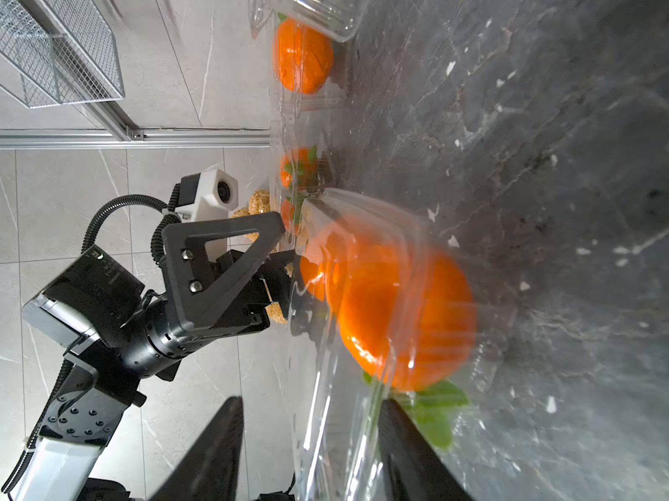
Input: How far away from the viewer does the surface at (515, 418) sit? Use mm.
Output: Approximately 137 millimetres
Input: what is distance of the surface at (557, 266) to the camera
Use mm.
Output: Approximately 114 millimetres
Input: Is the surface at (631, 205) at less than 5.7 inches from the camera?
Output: Yes
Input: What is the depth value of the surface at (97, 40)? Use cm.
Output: Approximately 38.1 centimetres
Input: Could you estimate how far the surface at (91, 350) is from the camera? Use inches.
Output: Approximately 8.3 inches
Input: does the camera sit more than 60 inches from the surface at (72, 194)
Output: No
